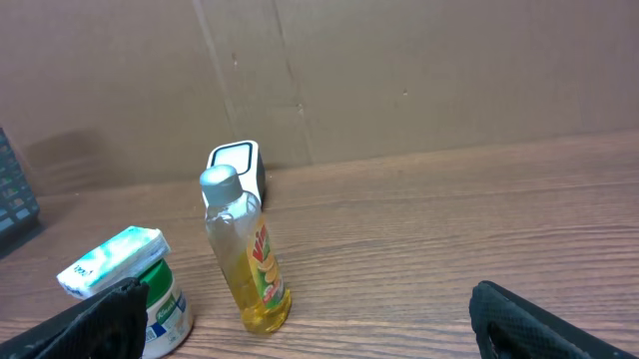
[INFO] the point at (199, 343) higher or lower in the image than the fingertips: lower
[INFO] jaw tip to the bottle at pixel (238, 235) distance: 18.2 cm
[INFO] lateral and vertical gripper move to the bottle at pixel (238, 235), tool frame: 6.5 cm left, 8.1 cm down
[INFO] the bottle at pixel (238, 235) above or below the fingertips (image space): above
